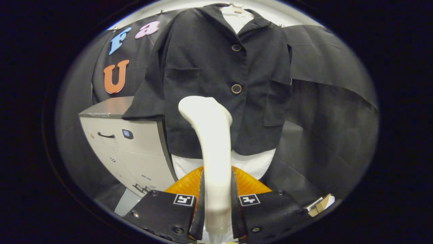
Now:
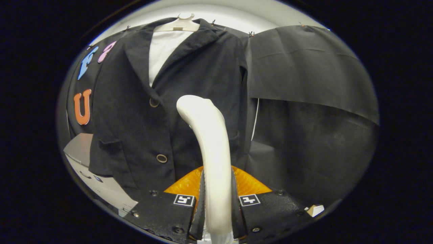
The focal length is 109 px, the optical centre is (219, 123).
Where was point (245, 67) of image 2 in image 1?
[290, 46]
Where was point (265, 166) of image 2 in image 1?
[293, 145]
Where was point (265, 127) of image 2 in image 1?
[297, 107]
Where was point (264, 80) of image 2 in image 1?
[298, 65]
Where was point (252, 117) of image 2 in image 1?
hidden
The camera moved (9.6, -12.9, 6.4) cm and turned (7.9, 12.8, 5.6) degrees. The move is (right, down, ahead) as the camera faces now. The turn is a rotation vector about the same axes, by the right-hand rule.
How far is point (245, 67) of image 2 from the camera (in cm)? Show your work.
Match in image 1: (290, 46)
Lens distortion: too large to triangulate
Estimated depth ≈ 24.5 cm
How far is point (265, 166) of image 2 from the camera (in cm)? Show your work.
Match in image 1: (293, 145)
Lens distortion: too large to triangulate
Estimated depth ≈ 76.3 cm
